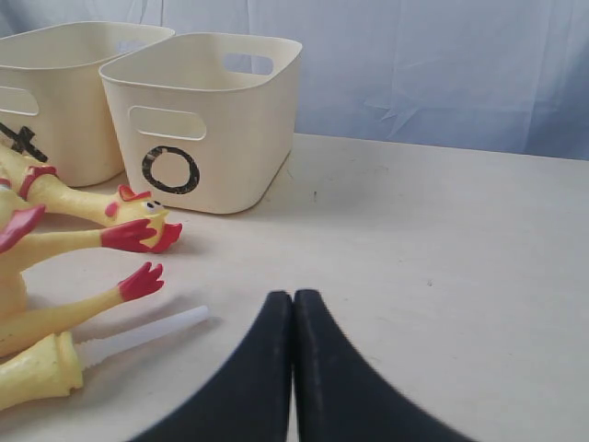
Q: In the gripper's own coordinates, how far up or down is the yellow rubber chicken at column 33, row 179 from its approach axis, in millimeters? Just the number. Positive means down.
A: 63
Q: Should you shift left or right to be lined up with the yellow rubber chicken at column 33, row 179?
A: left
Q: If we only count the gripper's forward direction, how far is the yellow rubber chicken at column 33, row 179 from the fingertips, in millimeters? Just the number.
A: 328
